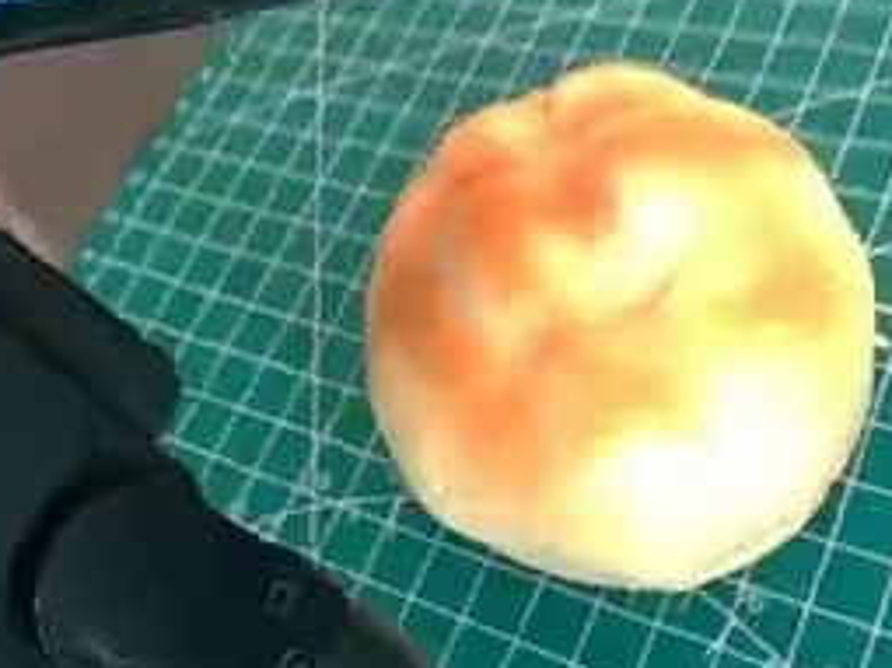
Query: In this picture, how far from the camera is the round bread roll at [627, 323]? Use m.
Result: 0.180 metres.
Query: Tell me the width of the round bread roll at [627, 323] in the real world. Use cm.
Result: 7.5 centimetres.
